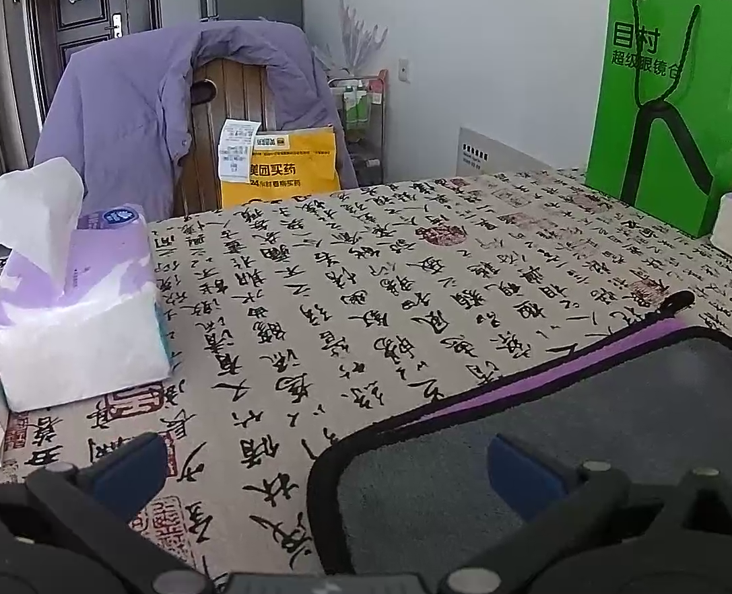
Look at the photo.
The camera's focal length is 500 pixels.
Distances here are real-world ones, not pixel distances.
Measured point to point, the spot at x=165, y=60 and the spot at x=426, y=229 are 57.9 cm apart.
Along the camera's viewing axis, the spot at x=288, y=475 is 21.8 cm out.
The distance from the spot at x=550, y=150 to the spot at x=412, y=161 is 75.9 cm.
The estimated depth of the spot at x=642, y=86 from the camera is 47.9 cm.
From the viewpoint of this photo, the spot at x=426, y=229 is 45.3 cm away.
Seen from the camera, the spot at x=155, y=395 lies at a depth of 25.8 cm.
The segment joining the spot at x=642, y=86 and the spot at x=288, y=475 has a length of 54.7 cm.
